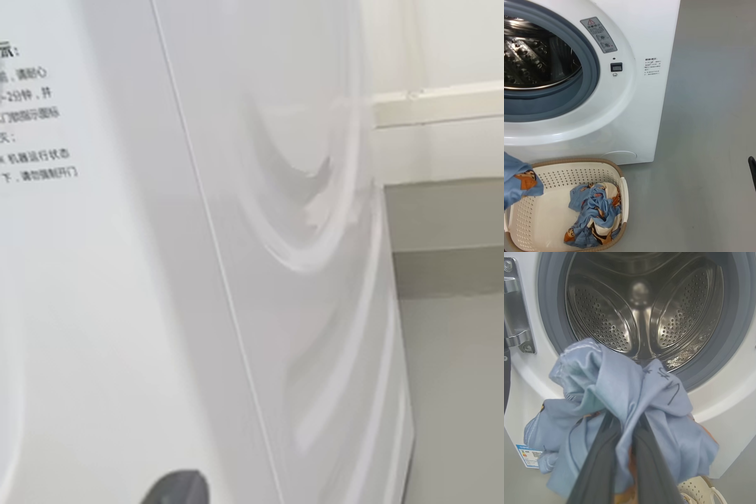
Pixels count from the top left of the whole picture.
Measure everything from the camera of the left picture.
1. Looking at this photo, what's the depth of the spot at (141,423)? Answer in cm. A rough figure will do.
34 cm
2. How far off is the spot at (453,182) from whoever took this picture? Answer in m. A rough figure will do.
1.17 m
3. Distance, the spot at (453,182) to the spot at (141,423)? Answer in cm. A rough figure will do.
92 cm
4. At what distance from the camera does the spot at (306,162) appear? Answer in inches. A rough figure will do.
19 in
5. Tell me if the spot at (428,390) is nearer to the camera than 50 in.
yes
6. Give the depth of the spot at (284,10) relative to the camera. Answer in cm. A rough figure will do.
44 cm
